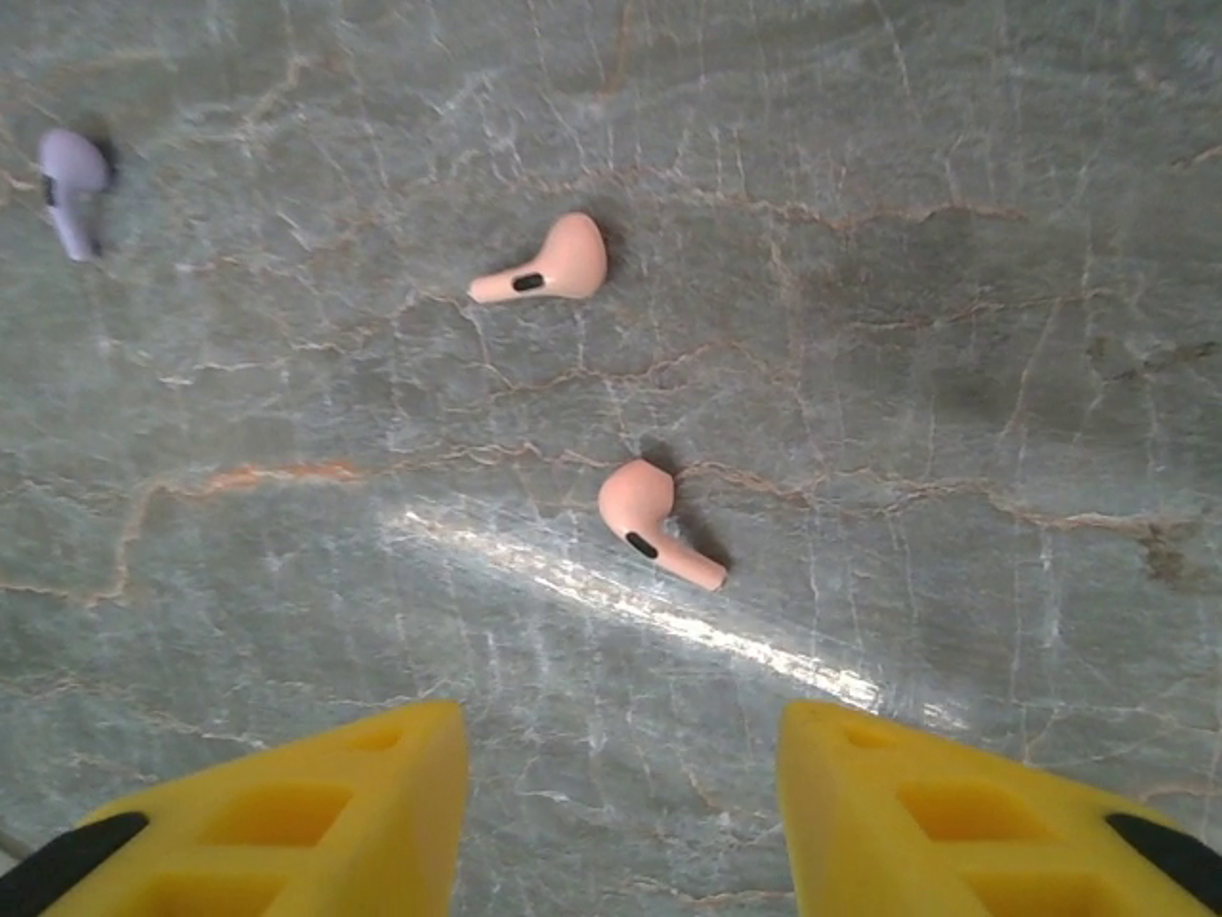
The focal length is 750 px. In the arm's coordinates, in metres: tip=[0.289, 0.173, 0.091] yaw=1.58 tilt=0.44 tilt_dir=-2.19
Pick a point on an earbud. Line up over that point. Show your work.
Earbud: at (638, 495)
Where the gripper would land: (741, 552)
Gap right in the picture ~ -0.020 m
Gap up in the picture ~ 0.014 m
Picture right, in the arm's axes = (cos(yaw), sin(yaw)) = (cos(1.58), sin(1.58)) = (-0.009, 1.000)
Picture up, in the arm's axes = (-sin(yaw), cos(yaw)) = (-1.000, -0.009)
Move = gap right * picture right + gap up * picture up = -0.020 * (-0.009, 1.000) + 0.014 * (-1.000, -0.009) = (-0.014, -0.020) m
Goal = tip + move = (0.289, 0.173) + (-0.014, -0.020) = (0.275, 0.153) m
Distance to move = sqrt((-0.014)**2 + (-0.020)**2) = 0.024 m
Lined up before the move (within 0.02 m)? 0.024 >= 0.02, so no
